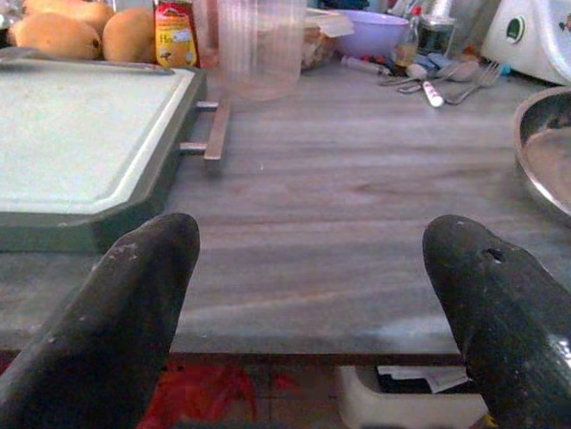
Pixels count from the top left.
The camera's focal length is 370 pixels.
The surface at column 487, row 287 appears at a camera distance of 0.071 meters.
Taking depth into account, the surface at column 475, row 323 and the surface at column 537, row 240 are 0.180 meters apart.
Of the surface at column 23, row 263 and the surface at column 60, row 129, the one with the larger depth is the surface at column 60, row 129.
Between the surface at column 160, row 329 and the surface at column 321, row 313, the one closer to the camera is the surface at column 160, row 329.
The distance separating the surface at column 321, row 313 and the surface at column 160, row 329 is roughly 0.094 meters.
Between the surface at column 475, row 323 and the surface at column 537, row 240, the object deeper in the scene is the surface at column 537, row 240.
